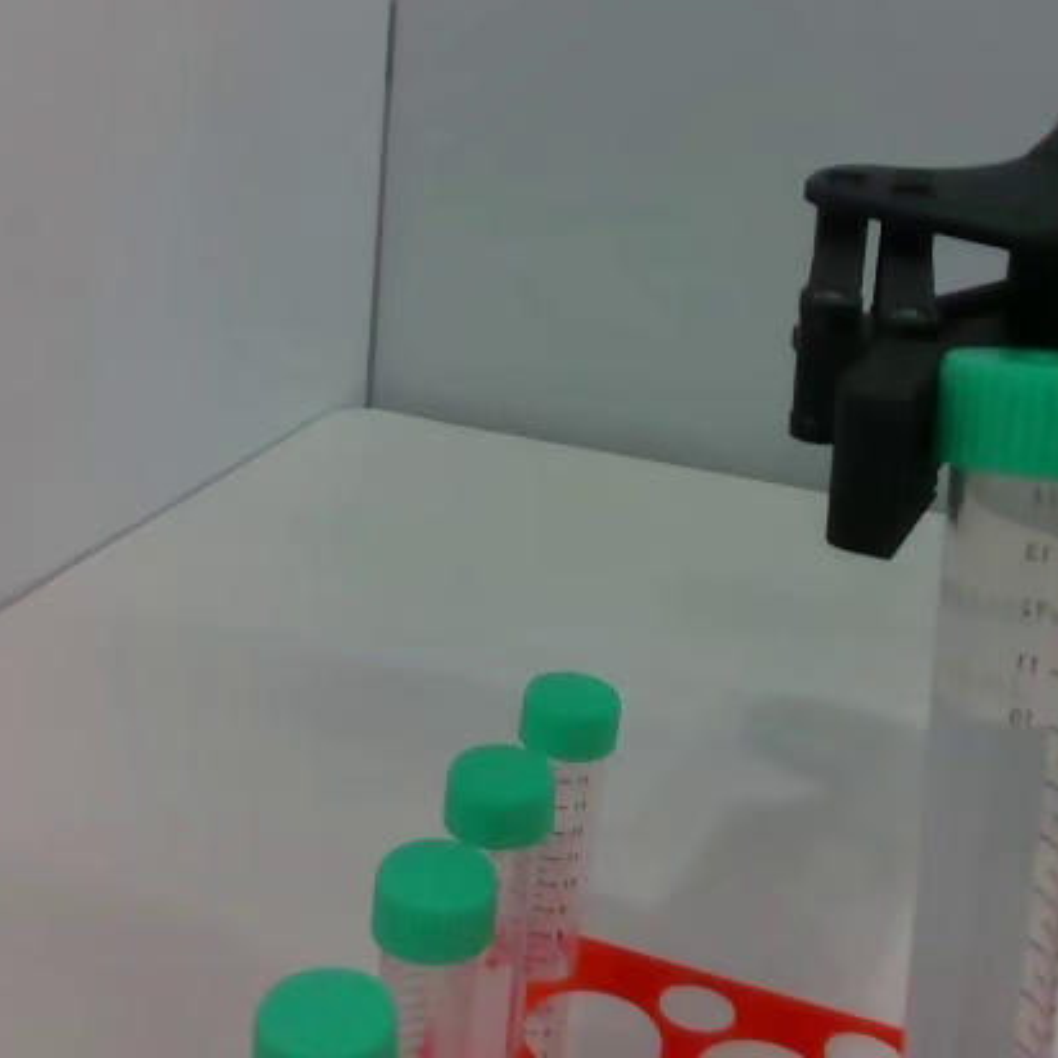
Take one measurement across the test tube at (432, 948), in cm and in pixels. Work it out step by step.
Physical size ≈ 1.7 cm
Edges: (381, 948), (484, 948)
Size in the image = 484 − 381 = 103 px
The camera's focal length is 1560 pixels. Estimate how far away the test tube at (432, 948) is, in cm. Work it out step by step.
Depth = focal length × physical size / size in the image = 1560 × 1.7 / 103 = 25.7 cm
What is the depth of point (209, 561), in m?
0.657
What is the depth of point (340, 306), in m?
0.843
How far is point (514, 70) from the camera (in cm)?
82.7
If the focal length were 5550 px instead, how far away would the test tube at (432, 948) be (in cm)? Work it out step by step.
Depth = focal length × physical size / size in the image = 5550 × 1.7 / 103 = 91.6 cm
